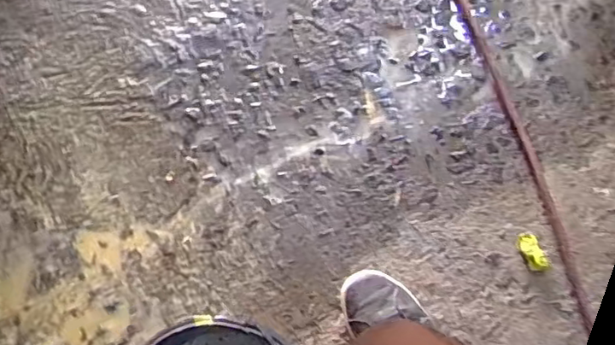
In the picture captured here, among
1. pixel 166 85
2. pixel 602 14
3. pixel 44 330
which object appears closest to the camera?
pixel 44 330

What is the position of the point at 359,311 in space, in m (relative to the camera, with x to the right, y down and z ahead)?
(0.072, 0.194, 0.858)

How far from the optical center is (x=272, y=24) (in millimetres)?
1045

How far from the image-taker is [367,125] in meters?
1.00

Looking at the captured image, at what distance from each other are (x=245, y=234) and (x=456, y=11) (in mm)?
526

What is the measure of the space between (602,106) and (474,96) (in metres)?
0.22

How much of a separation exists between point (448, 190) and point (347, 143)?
17.6cm

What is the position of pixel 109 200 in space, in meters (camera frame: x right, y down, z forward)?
(-0.308, 0.043, 0.955)

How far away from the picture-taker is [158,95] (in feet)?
3.30

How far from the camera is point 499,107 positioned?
101.1 centimetres

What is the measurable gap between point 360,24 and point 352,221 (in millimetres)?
351

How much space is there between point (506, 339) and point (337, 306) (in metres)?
0.25

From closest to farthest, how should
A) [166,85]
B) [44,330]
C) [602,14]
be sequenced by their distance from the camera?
[44,330], [166,85], [602,14]

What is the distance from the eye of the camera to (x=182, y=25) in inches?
41.21

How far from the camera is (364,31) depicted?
105.3cm

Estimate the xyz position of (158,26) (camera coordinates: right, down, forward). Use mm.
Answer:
(-254, -249, 1044)

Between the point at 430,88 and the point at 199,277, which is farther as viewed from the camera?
the point at 430,88

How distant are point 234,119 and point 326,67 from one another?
6.99 inches

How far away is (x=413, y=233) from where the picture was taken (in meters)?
0.94

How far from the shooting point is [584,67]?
106.2 cm

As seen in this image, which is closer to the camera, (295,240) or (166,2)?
(295,240)

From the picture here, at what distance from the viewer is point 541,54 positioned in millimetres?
1056
